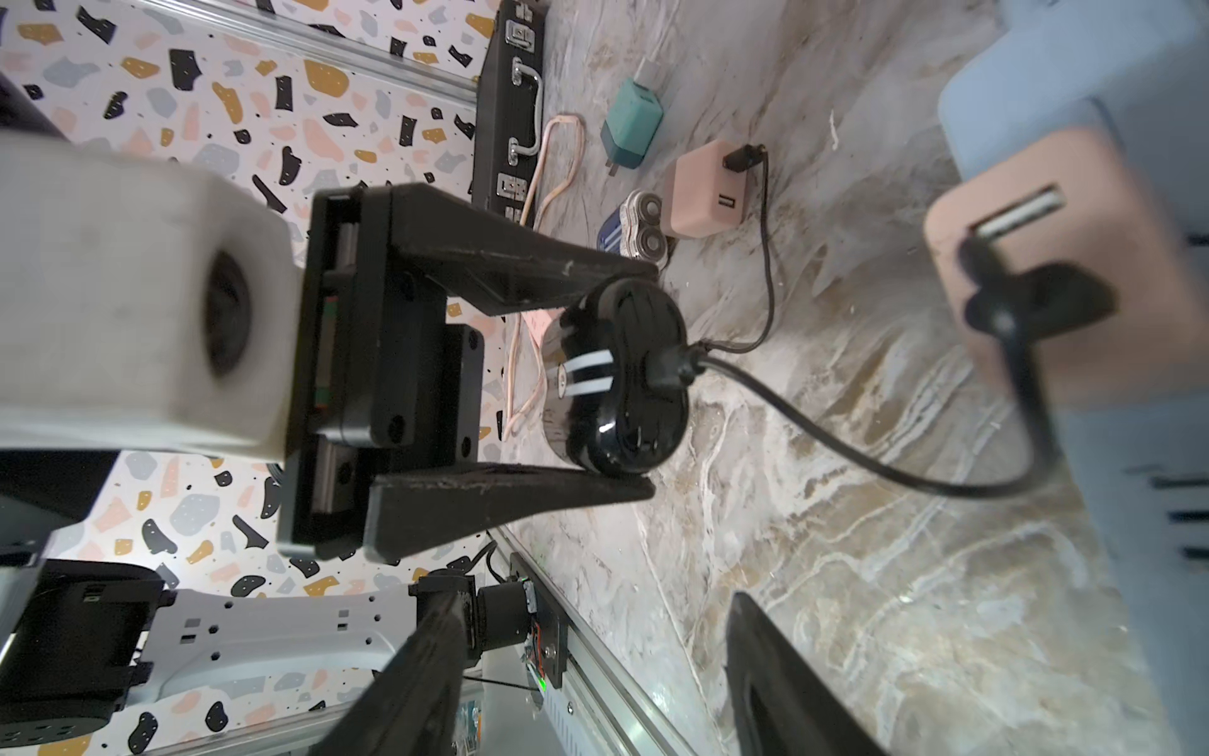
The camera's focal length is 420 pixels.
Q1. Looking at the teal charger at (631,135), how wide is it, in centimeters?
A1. 4.1

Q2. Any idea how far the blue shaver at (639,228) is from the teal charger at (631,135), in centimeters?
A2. 8.3

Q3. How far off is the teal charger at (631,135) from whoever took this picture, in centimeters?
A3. 31.8

